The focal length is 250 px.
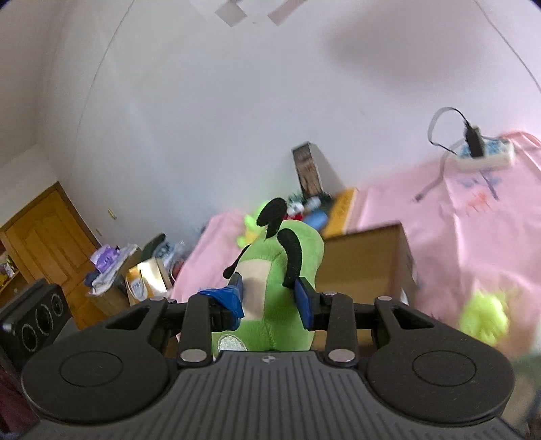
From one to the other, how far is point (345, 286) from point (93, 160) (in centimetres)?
164.2

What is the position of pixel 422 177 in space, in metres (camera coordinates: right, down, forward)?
(0.398, -0.114, 0.568)

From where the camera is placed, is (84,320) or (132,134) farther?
(84,320)

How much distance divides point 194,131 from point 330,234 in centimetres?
62.1

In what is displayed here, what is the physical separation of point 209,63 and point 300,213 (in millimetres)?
567

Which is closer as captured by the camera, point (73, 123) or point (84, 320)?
point (73, 123)

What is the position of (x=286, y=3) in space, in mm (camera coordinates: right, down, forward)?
(44, -577, 485)

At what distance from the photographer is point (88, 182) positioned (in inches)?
59.79

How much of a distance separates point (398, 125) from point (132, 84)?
1033 millimetres

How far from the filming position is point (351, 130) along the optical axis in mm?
640

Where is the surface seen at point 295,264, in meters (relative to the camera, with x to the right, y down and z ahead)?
(0.014, 0.024, 0.135)

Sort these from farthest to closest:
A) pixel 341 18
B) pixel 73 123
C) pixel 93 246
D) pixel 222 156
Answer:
pixel 93 246
pixel 73 123
pixel 222 156
pixel 341 18

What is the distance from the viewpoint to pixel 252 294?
0.413 ft

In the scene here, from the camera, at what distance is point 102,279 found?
1.035m

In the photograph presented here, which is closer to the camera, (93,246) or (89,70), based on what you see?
(89,70)

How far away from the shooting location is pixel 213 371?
0.167ft

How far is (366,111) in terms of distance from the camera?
58.9cm

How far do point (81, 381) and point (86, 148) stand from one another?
1780mm

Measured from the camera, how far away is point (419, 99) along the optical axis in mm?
502

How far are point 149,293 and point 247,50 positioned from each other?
0.905m

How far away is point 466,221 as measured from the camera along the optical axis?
1.153 feet

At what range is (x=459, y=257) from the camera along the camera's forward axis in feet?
1.000

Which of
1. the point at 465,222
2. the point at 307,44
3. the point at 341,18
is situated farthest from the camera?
the point at 307,44
